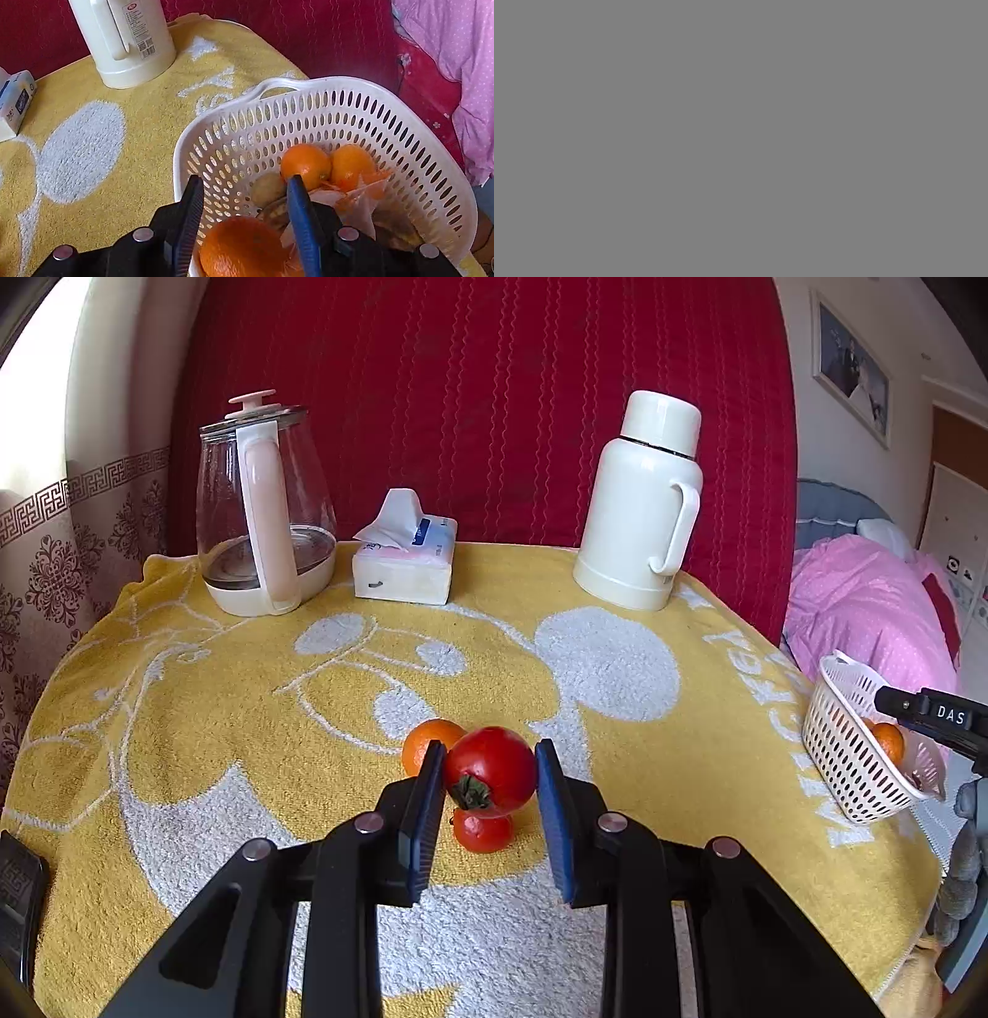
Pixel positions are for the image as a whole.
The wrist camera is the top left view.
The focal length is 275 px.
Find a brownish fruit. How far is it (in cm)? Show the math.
Position in the image: (266, 188)
Opposite edges: (251, 198), (282, 179)
Size in the image = sqrt((282 - 251)**2 + (198 - 179)**2) = 36 px
Physical size ~ 2.8 cm
Distance from the camera = focal length * physical size / size in the image = 275 * 2.8 / 36 = 21.4 cm
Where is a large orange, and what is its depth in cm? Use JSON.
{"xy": [241, 254], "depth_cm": 10.4}
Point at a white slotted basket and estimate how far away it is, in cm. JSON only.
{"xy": [438, 161], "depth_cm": 14.7}
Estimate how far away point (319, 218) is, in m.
0.089
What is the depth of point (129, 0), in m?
0.294
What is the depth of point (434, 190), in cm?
14.8
